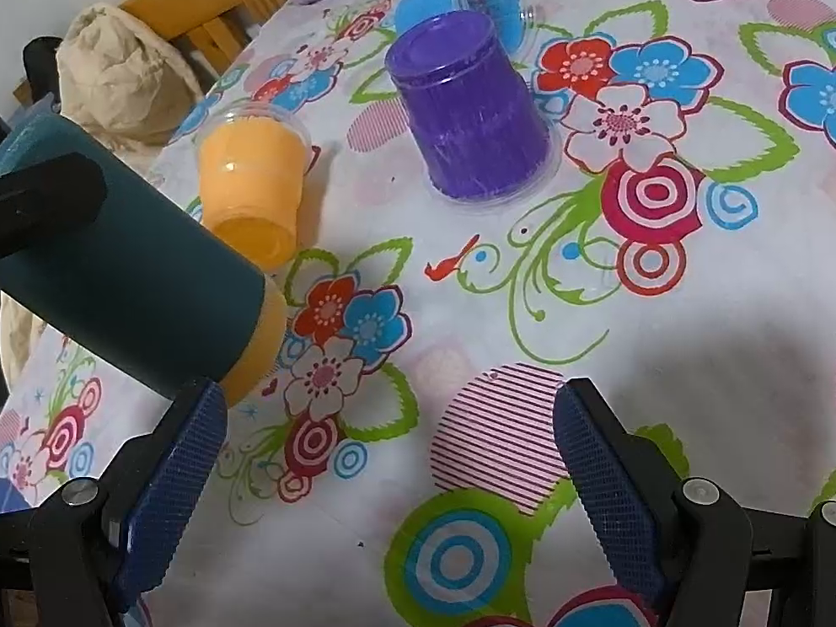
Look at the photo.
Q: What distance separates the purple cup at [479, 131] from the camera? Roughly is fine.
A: Somewhere near 23 cm.
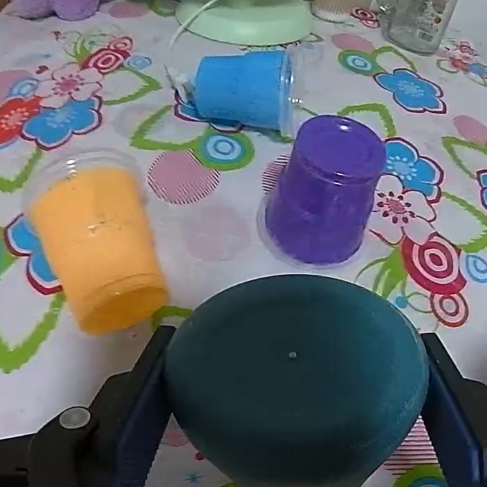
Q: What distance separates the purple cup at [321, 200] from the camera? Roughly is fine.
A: Somewhere near 24 cm.
